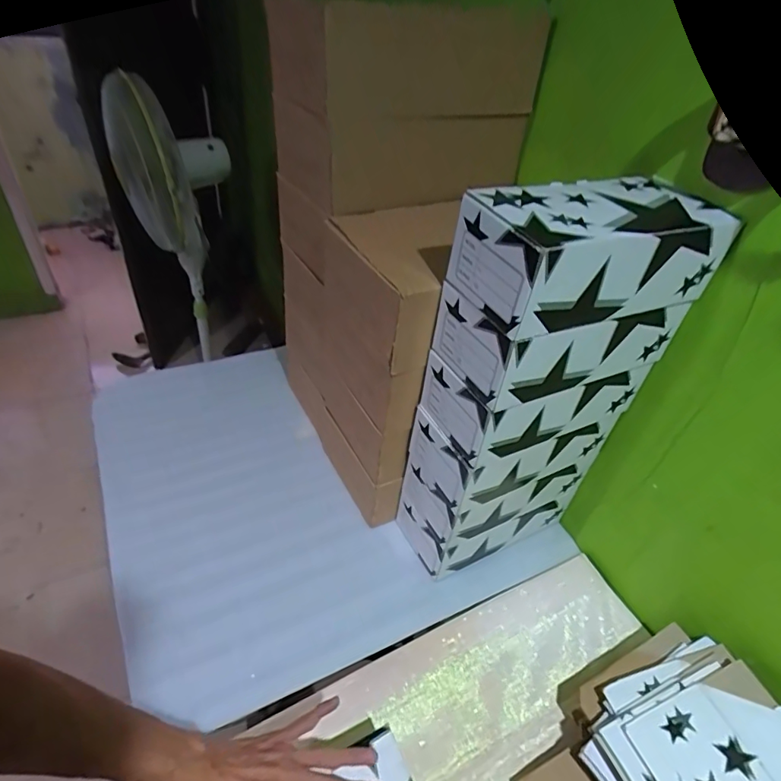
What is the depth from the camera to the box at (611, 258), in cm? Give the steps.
Edges: (448, 264), (732, 243)
Real span across the line of sight: about 29.0 cm
Span in pixels = sqrt((732 - 448)^2 + (264 - 243)^2) = 285 px
Focal length: about 500 px
Depth = focal length * real span / span in pixels = 500 * 29.0 / 285 = 50.9 cm
